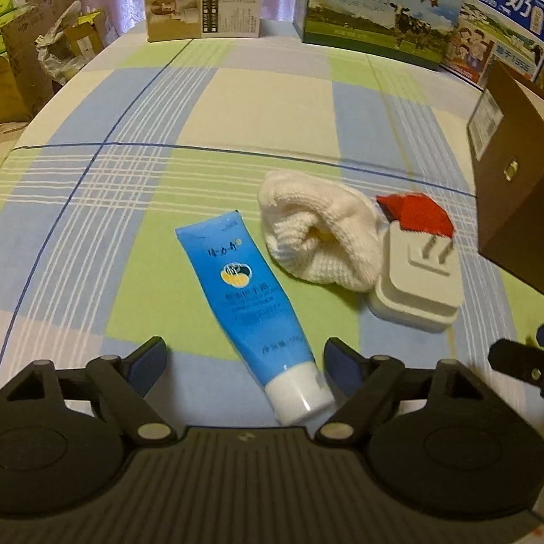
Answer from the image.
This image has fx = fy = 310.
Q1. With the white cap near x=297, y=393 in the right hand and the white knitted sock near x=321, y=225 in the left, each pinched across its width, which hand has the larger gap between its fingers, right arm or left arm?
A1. left arm

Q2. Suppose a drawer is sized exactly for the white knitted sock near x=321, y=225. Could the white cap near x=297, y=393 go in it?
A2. yes

